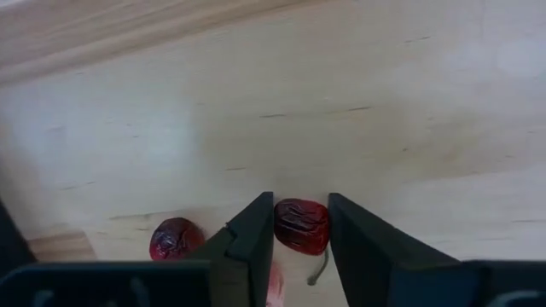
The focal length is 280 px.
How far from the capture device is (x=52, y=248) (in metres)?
0.141

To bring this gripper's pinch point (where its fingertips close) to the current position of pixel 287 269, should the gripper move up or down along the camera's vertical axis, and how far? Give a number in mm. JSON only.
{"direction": "down", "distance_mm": 33}

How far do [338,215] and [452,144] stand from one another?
50mm

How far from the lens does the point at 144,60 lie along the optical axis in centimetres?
10.0

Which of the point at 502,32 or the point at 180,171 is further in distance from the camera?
the point at 180,171

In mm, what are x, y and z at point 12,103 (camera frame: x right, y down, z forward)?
(-108, -22, 112)

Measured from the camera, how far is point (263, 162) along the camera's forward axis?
10.9 cm

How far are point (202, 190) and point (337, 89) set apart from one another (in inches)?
2.67

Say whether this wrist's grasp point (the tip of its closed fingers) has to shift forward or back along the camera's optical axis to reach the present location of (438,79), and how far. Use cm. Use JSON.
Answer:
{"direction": "back", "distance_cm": 1.9}

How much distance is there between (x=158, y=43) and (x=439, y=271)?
0.104 m

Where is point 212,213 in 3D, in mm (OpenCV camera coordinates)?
(-28, 25, 120)

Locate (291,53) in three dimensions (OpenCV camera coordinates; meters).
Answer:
(0.005, -0.035, 0.093)

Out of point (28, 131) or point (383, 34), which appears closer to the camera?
point (383, 34)

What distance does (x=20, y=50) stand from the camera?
0.341 feet

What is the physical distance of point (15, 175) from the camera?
12.6 cm

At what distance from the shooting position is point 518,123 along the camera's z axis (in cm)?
9.2

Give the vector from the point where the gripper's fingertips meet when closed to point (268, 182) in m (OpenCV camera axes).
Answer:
(-0.013, -0.009, 0.002)

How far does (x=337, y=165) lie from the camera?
10.6 cm

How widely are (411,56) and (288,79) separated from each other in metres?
0.041

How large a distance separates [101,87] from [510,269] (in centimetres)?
12.6

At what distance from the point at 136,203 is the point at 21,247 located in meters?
0.070

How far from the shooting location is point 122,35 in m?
0.097

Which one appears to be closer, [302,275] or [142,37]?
[142,37]

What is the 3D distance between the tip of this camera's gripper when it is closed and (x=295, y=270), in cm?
3.8

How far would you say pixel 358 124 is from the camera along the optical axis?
0.325ft
